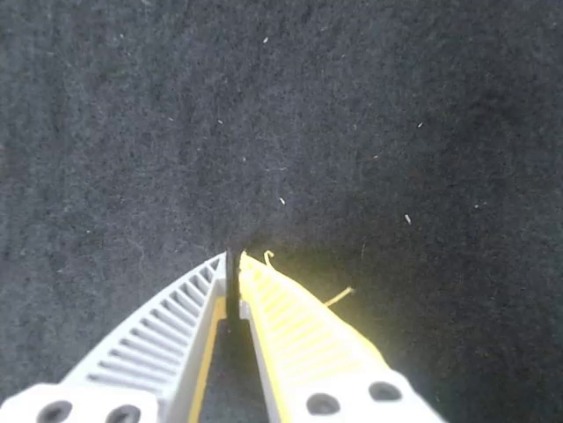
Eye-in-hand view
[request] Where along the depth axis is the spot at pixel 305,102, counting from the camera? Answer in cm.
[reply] around 13.3 centimetres
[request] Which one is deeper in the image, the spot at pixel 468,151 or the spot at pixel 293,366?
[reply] the spot at pixel 468,151
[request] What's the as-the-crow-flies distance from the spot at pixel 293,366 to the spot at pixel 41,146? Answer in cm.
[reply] around 10.7 centimetres
